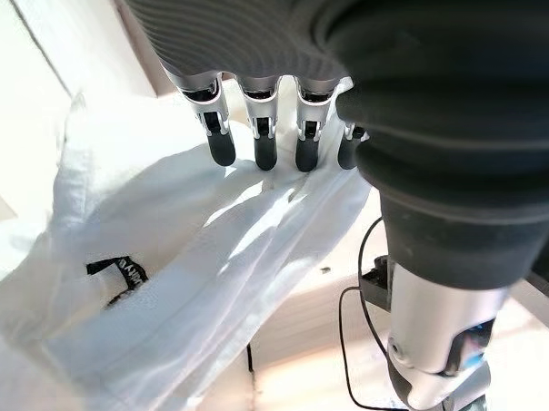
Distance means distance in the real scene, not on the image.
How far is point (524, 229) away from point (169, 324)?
0.117 meters

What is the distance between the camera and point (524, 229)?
0.057 meters

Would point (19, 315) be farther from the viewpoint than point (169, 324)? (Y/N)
Y

